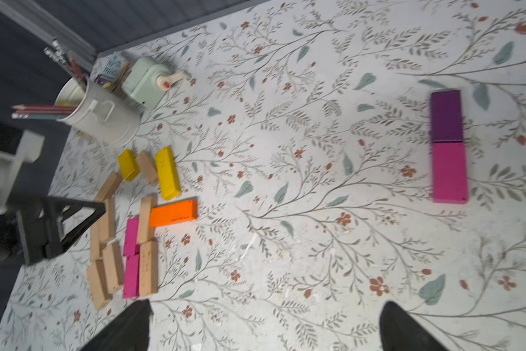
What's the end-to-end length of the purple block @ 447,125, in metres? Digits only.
0.059

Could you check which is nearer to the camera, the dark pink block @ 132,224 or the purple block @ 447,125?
purple block

